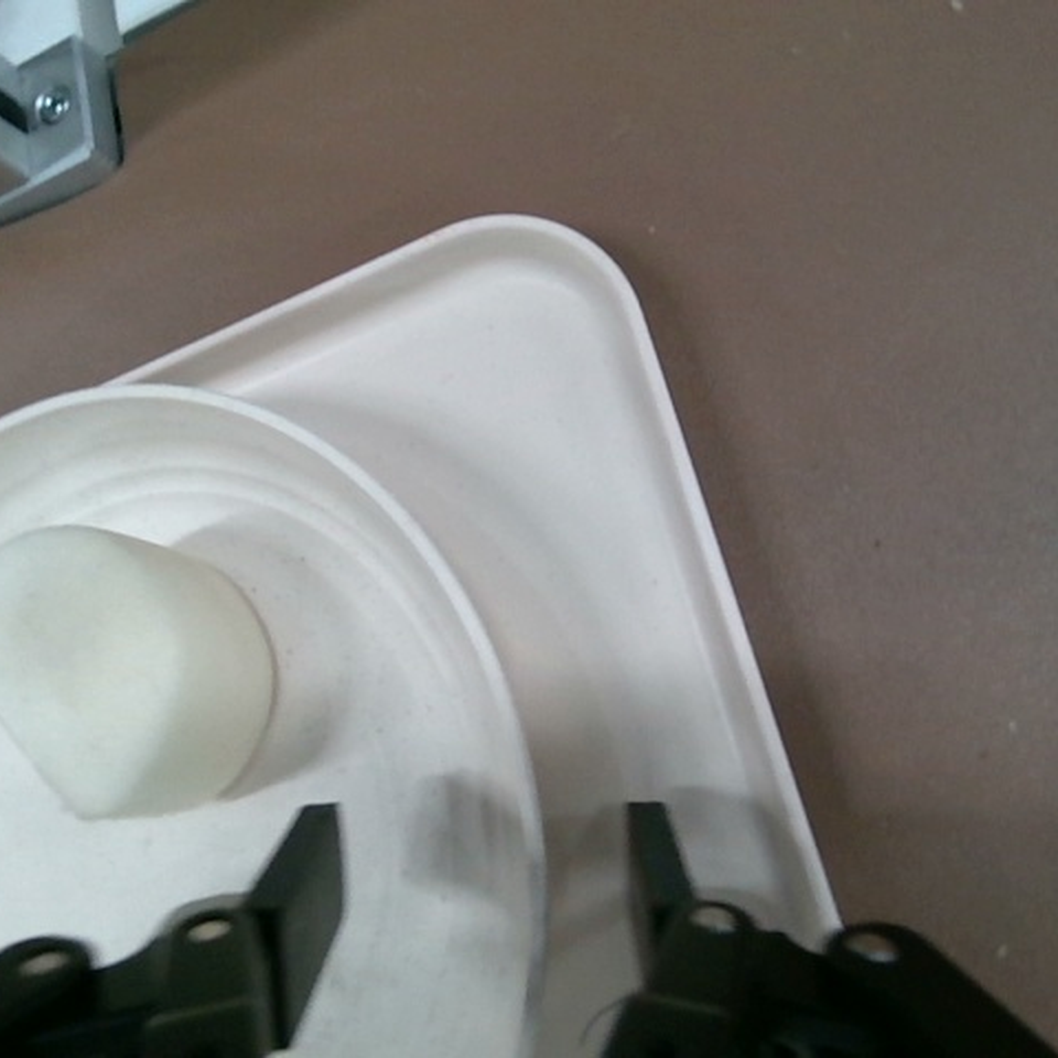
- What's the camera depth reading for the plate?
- around 193 millimetres
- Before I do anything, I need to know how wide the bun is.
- around 49 millimetres
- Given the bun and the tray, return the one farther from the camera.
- the tray
